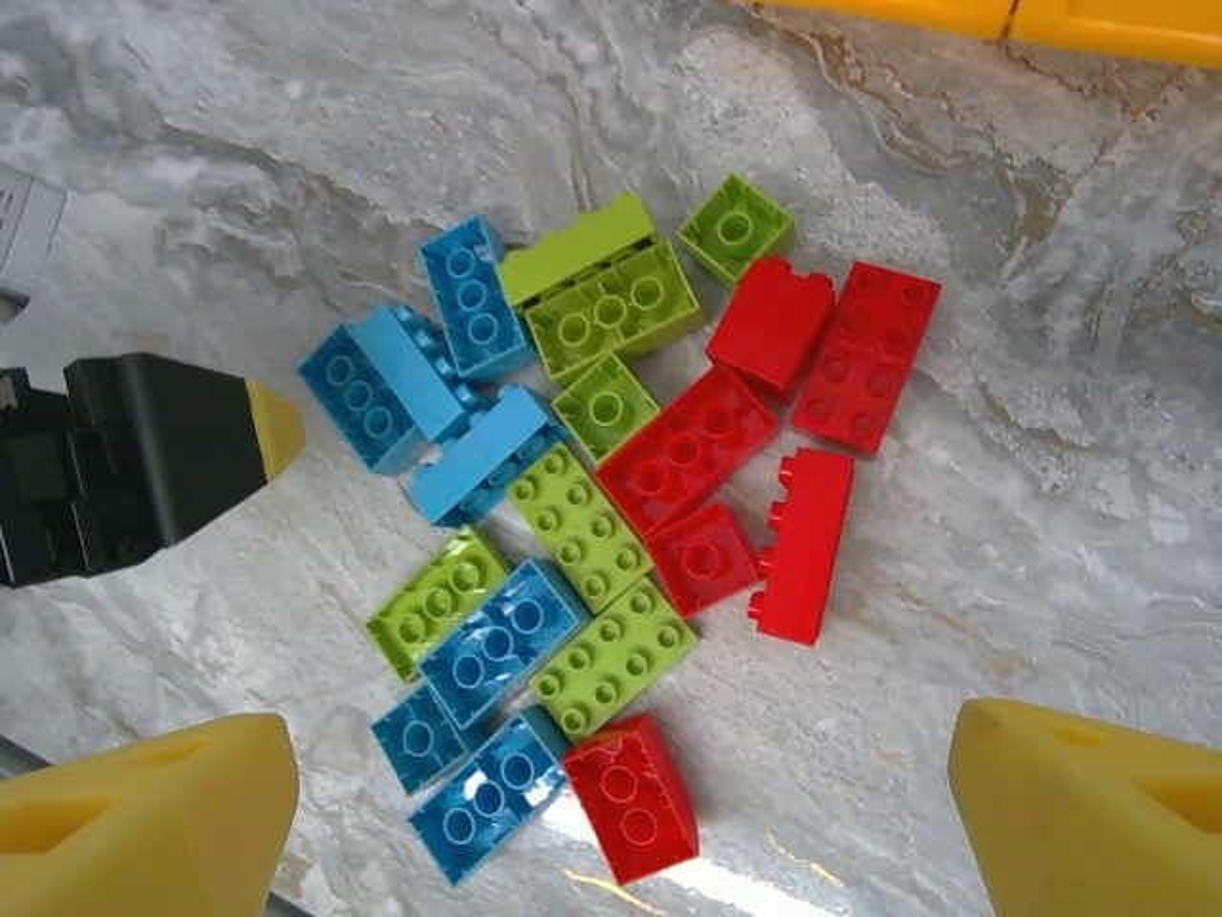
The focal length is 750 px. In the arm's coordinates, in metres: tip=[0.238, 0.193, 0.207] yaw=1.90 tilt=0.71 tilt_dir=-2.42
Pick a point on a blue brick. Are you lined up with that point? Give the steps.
Blue brick: pixel (503, 788)
Spot straight below the gripper: (784, 653)
Offset right in the picture ≈ -0.104 m
Offset up in the picture ≈ -0.048 m
Picture right, in the arm's axes = (cos(yaw), sin(yaw)) = (cos(1.90), sin(1.90)) = (-0.323, 0.946)
Picture up, in the arm's axes = (-sin(yaw), cos(yaw)) = (-0.946, -0.323)
Move = offset right × picture right + offset up × picture up = -0.104 × (-0.323, 0.946) + (-0.048) × (-0.946, -0.323) = (0.079, -0.083) m
Goal = tip + move = (0.238, 0.193) + (0.079, -0.083) = (0.317, 0.110) m
Distance to move = √(0.079² + (-0.083)²) = 0.115 m
Lined up (within 0.02 m)? 0.115 ≥ 0.02, so no
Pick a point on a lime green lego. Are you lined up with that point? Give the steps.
Lime green lego: pixel (638, 639)
Spot straight below the gripper: (784, 653)
Offset right in the picture ≈ -0.053 m
Offset up in the picture ≈ 0.005 m
Picture right, in the arm's axes = (cos(yaw), sin(yaw)) = (cos(1.90), sin(1.90)) = (-0.323, 0.946)
Picture up, in the arm's axes = (-sin(yaw), cos(yaw)) = (-0.946, -0.323)
Move = offset right × picture right + offset up × picture up = -0.053 × (-0.323, 0.946) + 0.005 × (-0.946, -0.323) = (0.012, -0.052) m
Goal = tip + move = (0.238, 0.193) + (0.012, -0.052) = (0.250, 0.141) m
Distance to move = √(0.012² + (-0.052)²) = 0.053 m
Lined up (within 0.02 m)? 0.053 ≥ 0.02, so no
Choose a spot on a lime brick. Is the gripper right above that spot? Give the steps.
Lime brick: pixel (464, 574)
Spot straight below the gripper: (784, 653)
Offset right in the picture ≈ -0.127 m
Offset up in the picture ≈ 0.032 m
Picture right, in the arm's axes = (cos(yaw), sin(yaw)) = (cos(1.90), sin(1.90)) = (-0.323, 0.946)
Picture up, in the arm's axes = (-sin(yaw), cos(yaw)) = (-0.946, -0.323)
Move = offset right × picture right + offset up × picture up = -0.127 × (-0.323, 0.946) + 0.032 × (-0.946, -0.323) = (0.011, -0.130) m
Goal = tip + move = (0.238, 0.193) + (0.011, -0.130) = (0.249, 0.063) m
Distance to move = √(0.011² + (-0.130)²) = 0.130 m
Lined up (within 0.02 m)? 0.130 ≥ 0.02, so no
